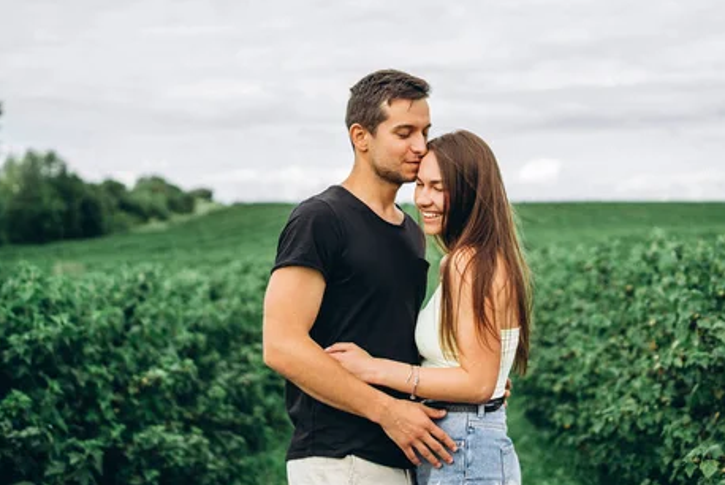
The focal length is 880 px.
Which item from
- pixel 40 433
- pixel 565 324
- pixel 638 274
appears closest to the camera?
pixel 40 433

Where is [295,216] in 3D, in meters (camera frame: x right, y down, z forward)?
(-0.26, -0.10, 3.39)

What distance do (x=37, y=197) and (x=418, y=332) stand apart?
58.6 m

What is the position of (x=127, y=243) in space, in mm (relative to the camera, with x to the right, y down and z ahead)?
(-14857, 45, 56478)

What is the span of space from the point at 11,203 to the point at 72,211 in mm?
6943

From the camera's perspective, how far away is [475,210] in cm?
337

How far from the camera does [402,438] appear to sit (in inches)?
128

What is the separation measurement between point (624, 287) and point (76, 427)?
5.04m

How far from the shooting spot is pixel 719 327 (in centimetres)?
534

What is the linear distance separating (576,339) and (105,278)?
15.6ft

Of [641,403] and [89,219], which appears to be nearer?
[641,403]

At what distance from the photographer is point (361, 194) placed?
141 inches

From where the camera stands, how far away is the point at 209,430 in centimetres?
832

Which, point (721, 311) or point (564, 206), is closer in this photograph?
point (721, 311)

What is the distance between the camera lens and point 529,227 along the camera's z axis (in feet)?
170

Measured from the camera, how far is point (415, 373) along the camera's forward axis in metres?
3.28

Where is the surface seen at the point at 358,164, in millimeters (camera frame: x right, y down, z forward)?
(-16, -321, 3606)

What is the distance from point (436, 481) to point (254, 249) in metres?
43.1

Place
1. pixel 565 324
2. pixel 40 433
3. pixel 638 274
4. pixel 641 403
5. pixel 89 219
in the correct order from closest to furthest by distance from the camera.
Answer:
pixel 40 433 < pixel 641 403 < pixel 638 274 < pixel 565 324 < pixel 89 219

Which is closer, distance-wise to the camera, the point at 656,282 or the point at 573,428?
the point at 656,282

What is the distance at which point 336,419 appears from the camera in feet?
11.2

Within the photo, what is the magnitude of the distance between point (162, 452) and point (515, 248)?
13.6 feet

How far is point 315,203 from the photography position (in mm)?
3402
